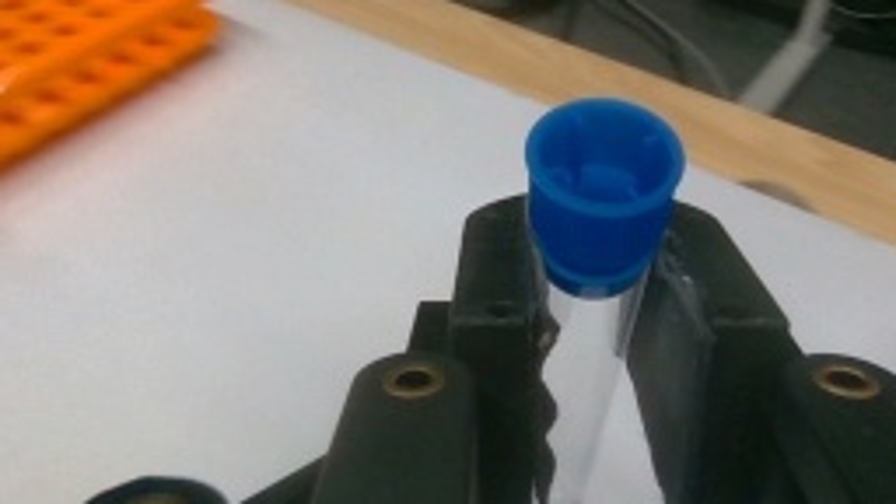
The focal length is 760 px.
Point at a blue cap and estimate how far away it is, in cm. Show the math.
Location: (607, 159)
Endpoints: (605, 99), (605, 295)
Apparent size = 295 - 99 = 196 px
True size ≈ 2.1 cm
Distance from the camera = focal length * true size / apparent size = 760 * 2.1 / 196 = 8.1 cm
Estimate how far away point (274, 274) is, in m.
0.333
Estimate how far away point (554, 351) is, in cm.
8.9
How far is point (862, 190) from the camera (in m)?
0.424
